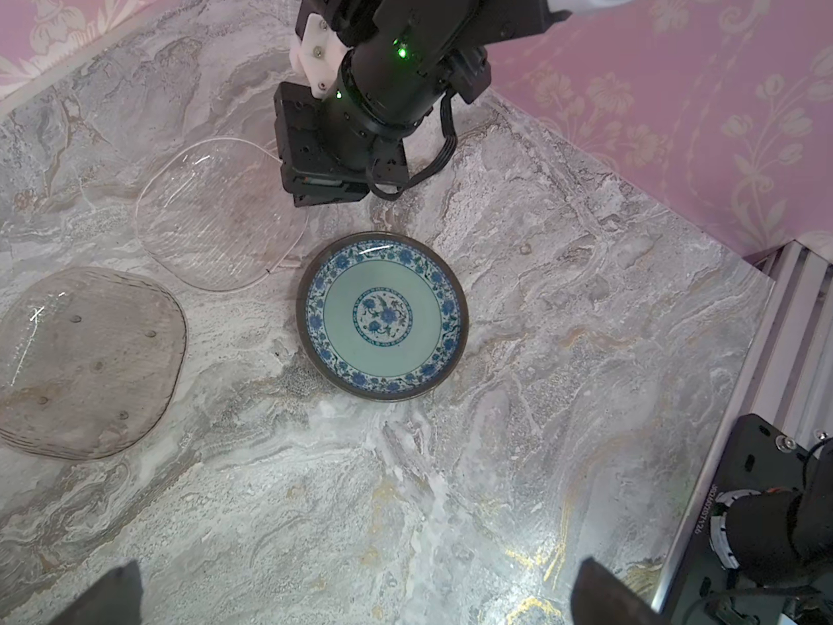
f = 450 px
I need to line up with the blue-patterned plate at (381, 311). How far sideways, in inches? right by 1.1
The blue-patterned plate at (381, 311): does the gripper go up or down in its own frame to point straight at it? down
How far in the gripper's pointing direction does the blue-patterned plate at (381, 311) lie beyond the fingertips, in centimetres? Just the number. 30.6
